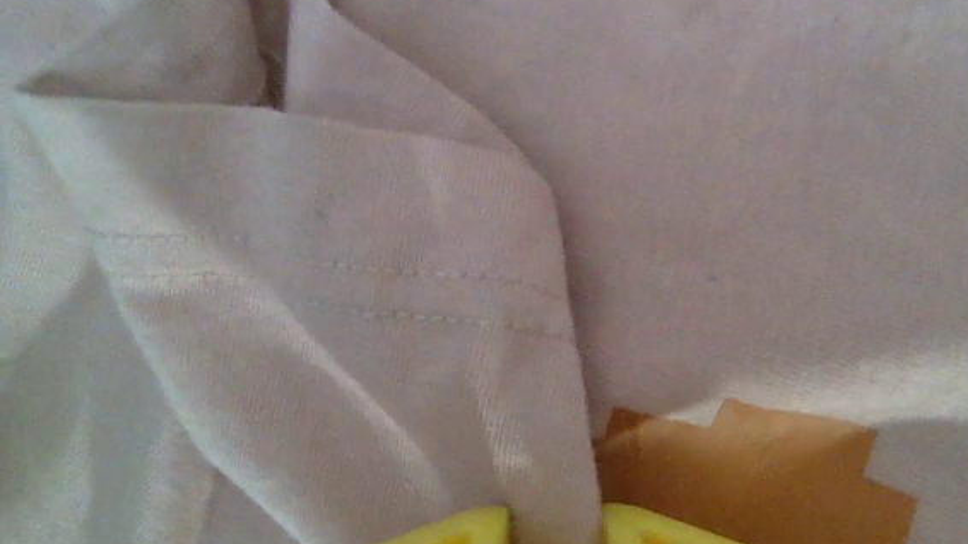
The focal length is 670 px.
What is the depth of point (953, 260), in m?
0.09
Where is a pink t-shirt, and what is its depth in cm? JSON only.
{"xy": [430, 308], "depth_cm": 9.5}
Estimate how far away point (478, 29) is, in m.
0.11
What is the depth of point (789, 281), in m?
0.10
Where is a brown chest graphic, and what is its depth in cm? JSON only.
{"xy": [753, 484], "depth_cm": 9.6}
